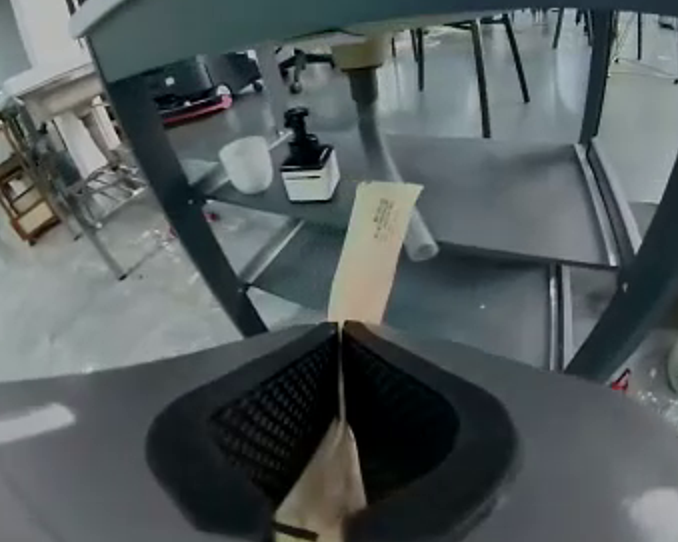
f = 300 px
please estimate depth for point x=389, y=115 0.950 metres
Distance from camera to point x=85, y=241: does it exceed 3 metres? no
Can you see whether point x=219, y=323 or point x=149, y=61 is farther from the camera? point x=219, y=323
